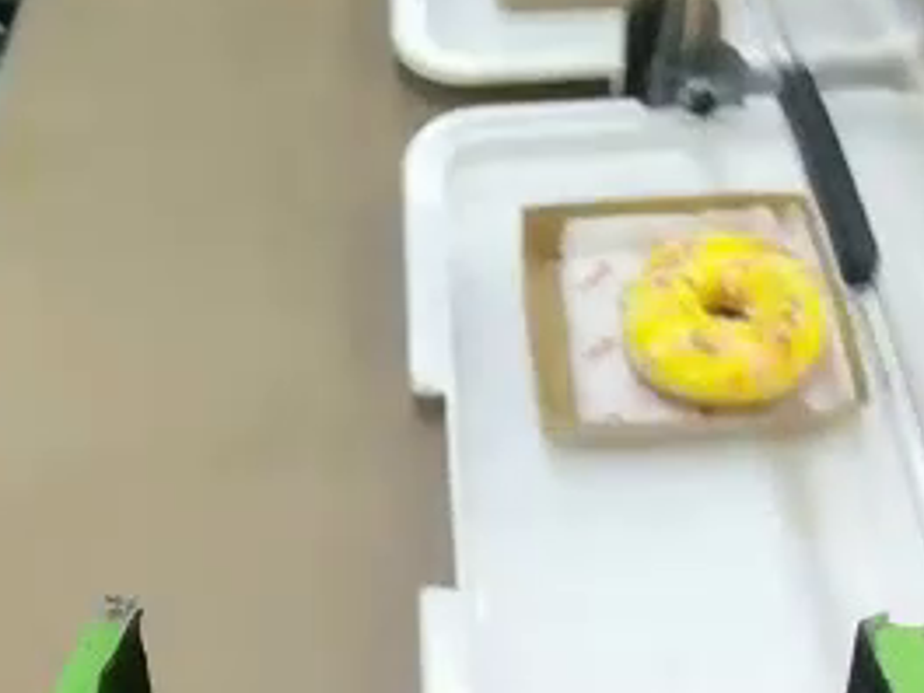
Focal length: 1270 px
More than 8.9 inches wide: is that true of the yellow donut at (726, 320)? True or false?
false
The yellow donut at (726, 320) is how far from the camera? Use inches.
approximately 22.3 inches
